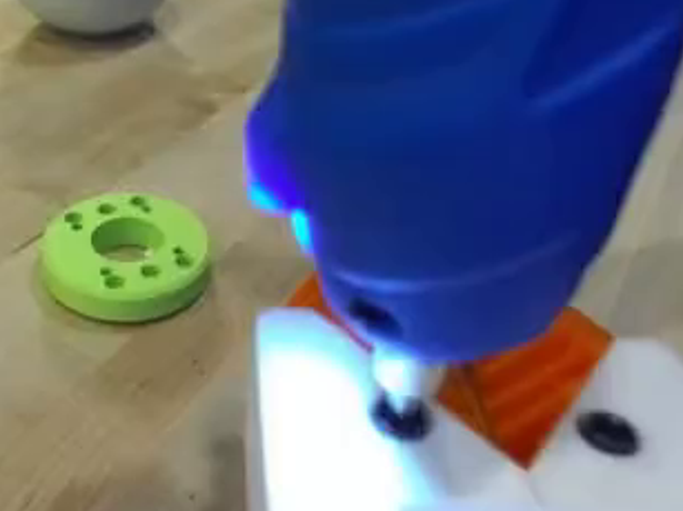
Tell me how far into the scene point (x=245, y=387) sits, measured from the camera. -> 38 cm
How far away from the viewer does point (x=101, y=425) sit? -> 34 cm
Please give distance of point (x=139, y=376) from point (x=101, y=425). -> 3 cm
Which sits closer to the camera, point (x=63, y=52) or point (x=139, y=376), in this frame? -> point (x=139, y=376)
